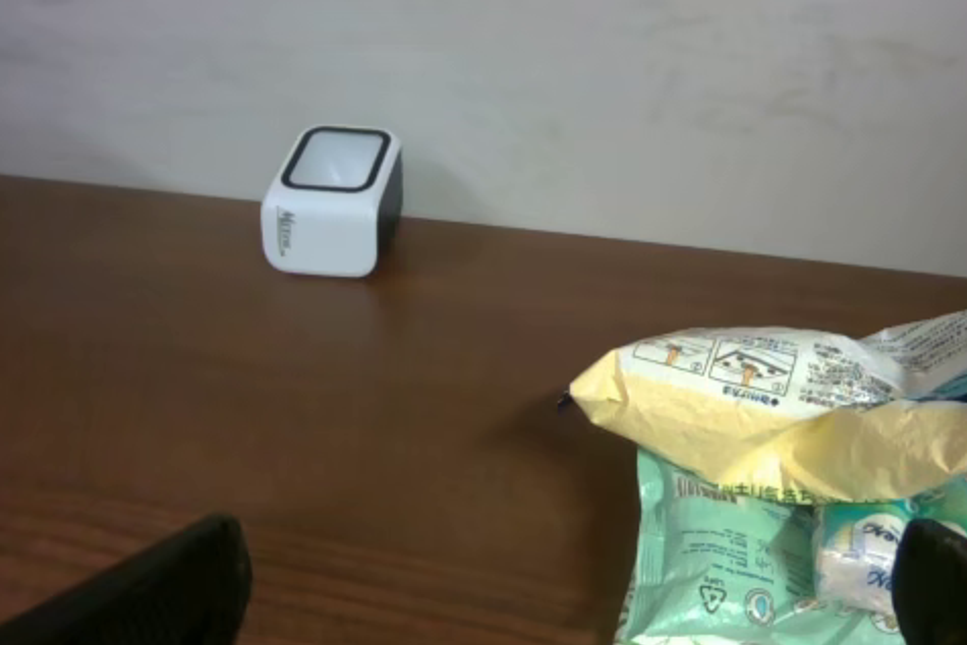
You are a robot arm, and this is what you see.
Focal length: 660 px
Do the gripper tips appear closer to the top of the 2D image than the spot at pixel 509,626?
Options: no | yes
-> yes
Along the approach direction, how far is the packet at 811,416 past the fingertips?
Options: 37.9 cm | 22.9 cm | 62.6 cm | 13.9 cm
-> 13.9 cm
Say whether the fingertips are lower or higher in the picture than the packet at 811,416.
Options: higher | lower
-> lower
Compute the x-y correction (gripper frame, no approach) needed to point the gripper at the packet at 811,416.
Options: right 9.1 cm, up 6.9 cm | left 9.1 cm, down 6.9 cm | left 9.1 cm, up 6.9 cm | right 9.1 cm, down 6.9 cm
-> right 9.1 cm, down 6.9 cm
